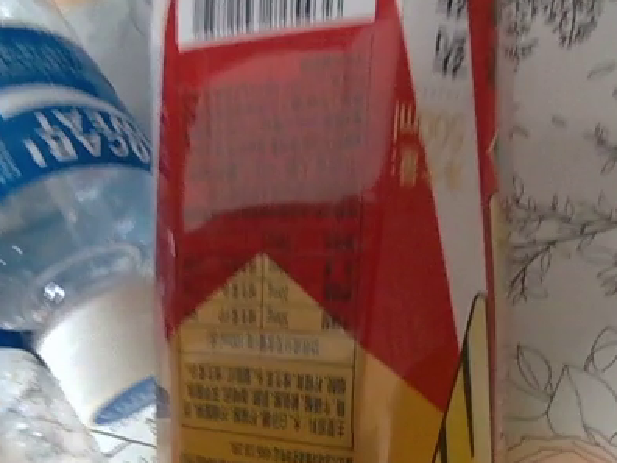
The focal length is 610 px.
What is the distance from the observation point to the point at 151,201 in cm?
14.4

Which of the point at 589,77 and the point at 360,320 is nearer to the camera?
the point at 360,320

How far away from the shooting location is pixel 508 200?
5.64 inches

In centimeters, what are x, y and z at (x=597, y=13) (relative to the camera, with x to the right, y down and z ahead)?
(6.7, -5.0, 14.1)

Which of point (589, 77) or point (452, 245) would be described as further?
point (589, 77)

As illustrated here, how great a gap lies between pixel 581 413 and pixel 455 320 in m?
0.062

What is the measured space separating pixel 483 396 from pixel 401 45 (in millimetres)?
55

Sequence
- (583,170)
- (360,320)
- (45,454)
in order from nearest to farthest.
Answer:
(360,320) < (583,170) < (45,454)

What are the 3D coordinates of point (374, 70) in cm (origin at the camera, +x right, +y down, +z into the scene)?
(1.0, -2.4, 9.1)

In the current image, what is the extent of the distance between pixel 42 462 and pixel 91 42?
132mm

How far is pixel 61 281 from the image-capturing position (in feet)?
0.450

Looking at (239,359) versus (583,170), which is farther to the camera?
(583,170)

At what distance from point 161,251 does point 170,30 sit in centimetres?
3.8

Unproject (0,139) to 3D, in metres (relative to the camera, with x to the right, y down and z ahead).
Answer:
(-0.063, -0.019, 0.126)

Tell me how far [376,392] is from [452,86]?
1.85 inches

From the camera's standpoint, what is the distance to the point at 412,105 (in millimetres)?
91

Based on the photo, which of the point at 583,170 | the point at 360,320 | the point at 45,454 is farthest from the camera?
the point at 45,454

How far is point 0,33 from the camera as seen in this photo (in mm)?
141

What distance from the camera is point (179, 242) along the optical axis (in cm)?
10.2

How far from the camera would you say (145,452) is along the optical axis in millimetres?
171

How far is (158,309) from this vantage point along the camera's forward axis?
0.106 meters

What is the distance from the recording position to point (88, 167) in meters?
0.131
